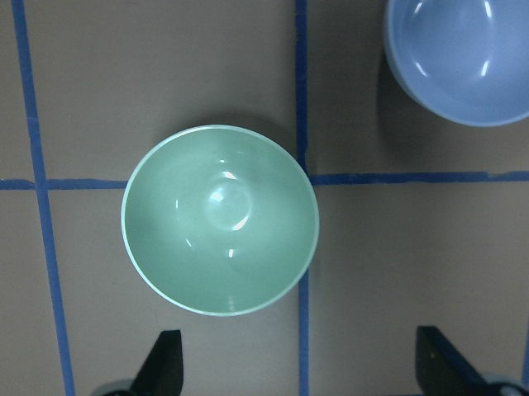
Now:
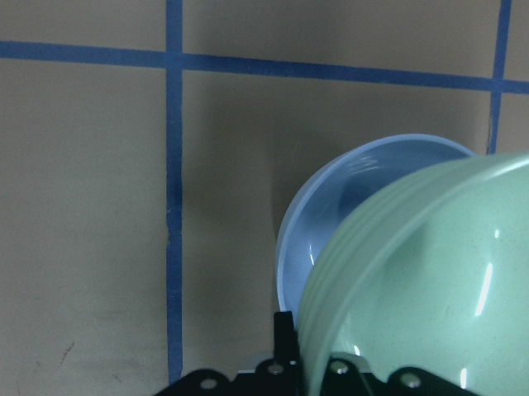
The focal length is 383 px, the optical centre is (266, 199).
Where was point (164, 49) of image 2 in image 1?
out of view
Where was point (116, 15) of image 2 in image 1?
out of view
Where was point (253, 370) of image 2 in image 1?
on the gripper
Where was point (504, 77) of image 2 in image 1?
out of view
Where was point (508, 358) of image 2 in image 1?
out of view
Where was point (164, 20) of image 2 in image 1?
out of view
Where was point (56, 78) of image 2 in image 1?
out of view
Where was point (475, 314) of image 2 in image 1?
out of view
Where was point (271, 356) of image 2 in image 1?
on the gripper
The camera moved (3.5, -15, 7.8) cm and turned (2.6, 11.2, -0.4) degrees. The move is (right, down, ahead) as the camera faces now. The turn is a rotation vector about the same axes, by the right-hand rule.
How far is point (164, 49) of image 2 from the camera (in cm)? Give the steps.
Same point in image 1: out of view, so can't triangulate
Estimated depth ~ 23.5 cm
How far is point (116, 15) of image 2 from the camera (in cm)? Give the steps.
Same point in image 1: out of view, so can't triangulate
Estimated depth ~ 22.6 cm
